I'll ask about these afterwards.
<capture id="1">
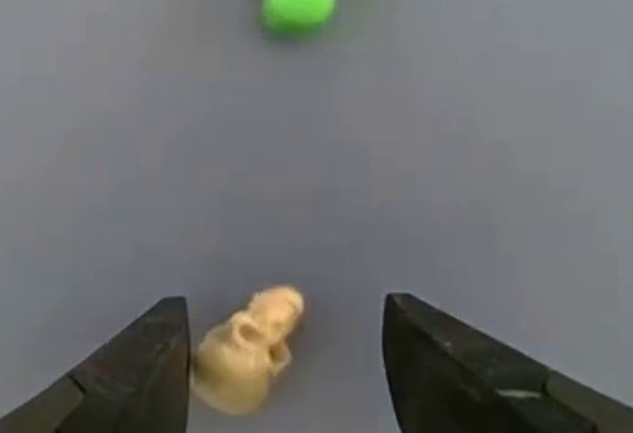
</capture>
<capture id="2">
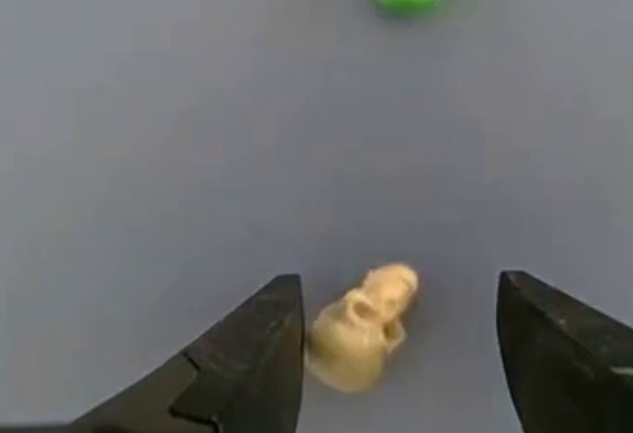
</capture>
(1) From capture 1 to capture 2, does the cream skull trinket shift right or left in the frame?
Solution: Right.
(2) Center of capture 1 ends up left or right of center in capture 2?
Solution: Right.
